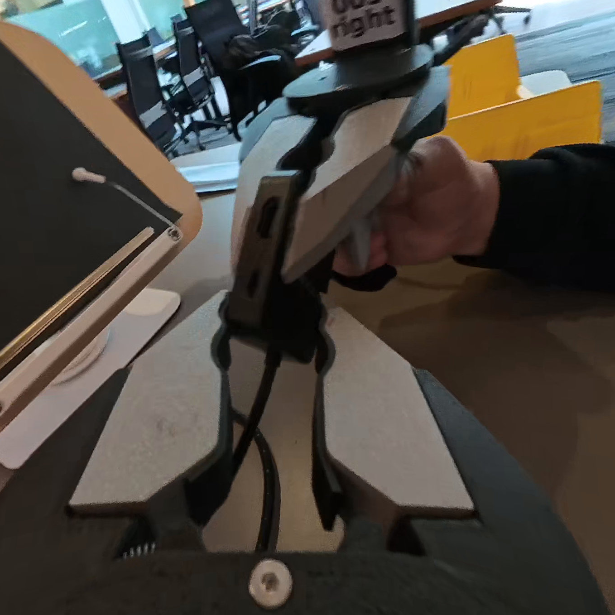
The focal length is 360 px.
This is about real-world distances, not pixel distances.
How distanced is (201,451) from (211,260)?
41.5 cm

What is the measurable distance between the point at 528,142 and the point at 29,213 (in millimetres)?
397

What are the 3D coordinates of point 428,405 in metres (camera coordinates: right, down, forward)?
(0.027, 0.023, 0.085)

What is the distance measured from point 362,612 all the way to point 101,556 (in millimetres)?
39

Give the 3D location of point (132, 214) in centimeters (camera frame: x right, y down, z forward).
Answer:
(-16.0, -8.2, 31.9)

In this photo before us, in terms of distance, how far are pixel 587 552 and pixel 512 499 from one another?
158 mm

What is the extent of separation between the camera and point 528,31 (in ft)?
11.60

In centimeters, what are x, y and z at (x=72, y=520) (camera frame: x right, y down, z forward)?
(-4.0, 3.6, 5.6)

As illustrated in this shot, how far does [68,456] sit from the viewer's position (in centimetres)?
6.6

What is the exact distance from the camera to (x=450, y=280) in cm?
32.7

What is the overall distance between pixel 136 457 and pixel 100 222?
0.29 m

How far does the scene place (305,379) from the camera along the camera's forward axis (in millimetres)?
282

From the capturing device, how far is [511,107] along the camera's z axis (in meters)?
0.30

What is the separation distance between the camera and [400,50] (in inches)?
7.80

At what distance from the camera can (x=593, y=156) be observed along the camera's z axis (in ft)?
0.85

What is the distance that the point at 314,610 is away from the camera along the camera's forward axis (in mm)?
45

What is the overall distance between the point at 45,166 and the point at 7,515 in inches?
12.51

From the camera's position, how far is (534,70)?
2.83 meters
